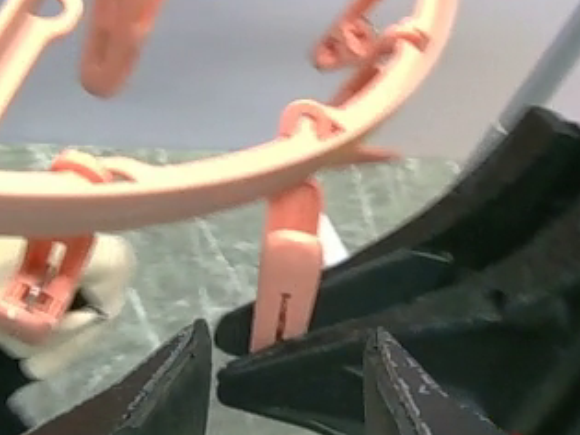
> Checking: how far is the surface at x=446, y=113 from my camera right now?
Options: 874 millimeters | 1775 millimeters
874 millimeters
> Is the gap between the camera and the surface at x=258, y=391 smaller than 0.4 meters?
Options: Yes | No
Yes
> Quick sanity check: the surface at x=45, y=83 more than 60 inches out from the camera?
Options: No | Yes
No
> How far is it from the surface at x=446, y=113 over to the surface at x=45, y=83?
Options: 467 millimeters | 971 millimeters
467 millimeters
